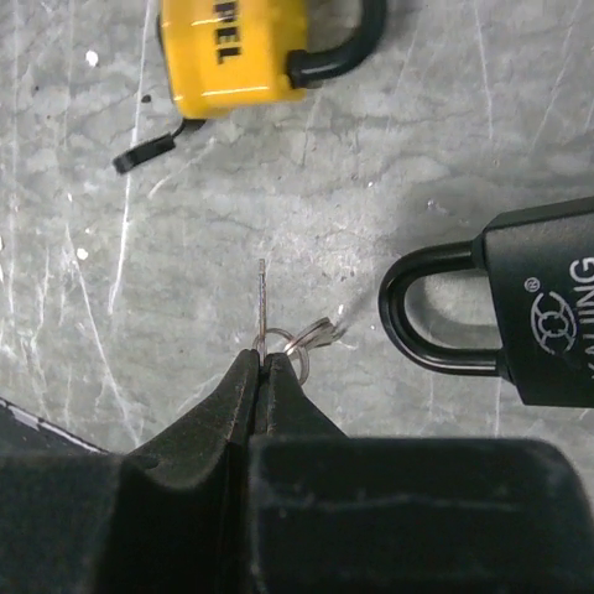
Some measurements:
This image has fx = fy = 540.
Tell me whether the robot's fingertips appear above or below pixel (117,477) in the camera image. above
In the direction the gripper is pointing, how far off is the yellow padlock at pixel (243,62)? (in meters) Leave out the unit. 0.062
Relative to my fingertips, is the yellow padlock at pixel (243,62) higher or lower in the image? higher
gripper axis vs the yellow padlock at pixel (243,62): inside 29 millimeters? no
